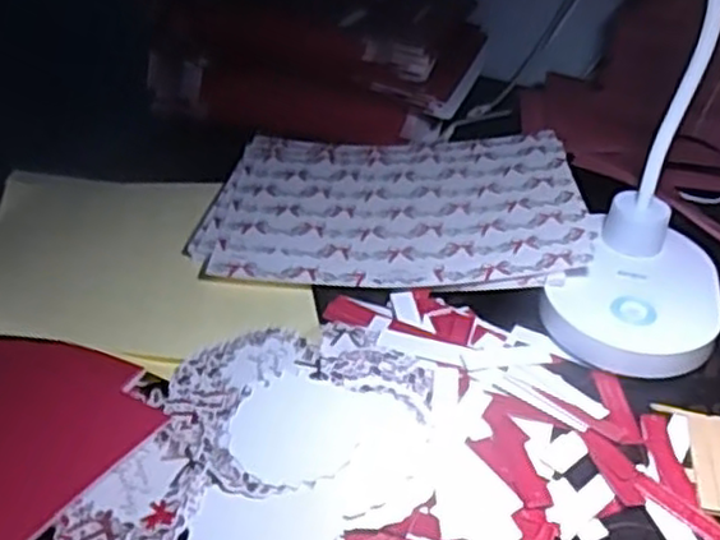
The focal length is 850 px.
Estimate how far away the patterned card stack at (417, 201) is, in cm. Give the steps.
Endpoints: (198, 222), (598, 219)
Physical span ≈ 29.8 cm
Apparent span = √((598 - 198)² + (222 - 219)²) = 400 px
Depth = focal length · physical span / apparent span = 850 · 29.8 / 400 = 63.3 cm
